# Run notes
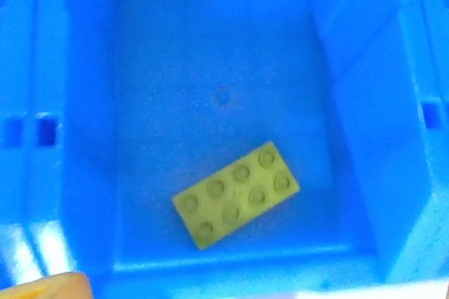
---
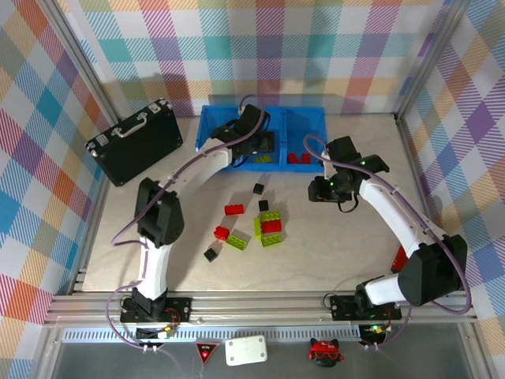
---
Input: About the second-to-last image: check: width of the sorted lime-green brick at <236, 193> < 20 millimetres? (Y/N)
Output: N
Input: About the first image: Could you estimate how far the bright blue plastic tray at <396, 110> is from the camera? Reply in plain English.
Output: Measured from the camera, the bright blue plastic tray at <396, 110> is 202 millimetres away.
